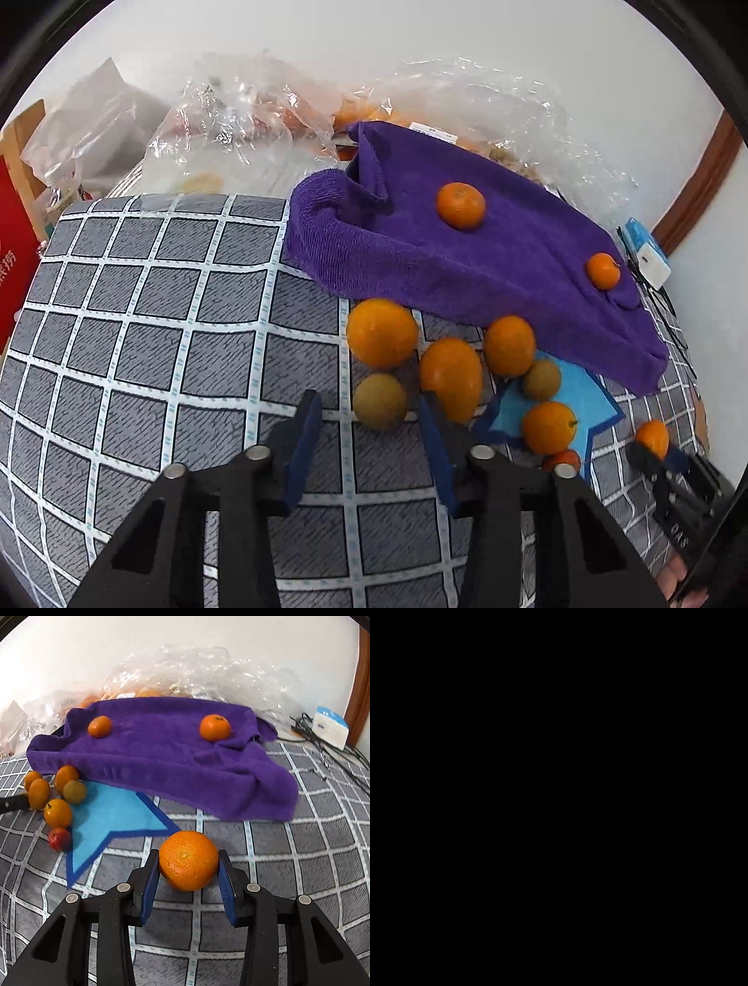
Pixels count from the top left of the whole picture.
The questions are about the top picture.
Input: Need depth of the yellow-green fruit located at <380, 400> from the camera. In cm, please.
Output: Around 11.6 cm
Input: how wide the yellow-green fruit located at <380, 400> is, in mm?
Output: Around 24 mm
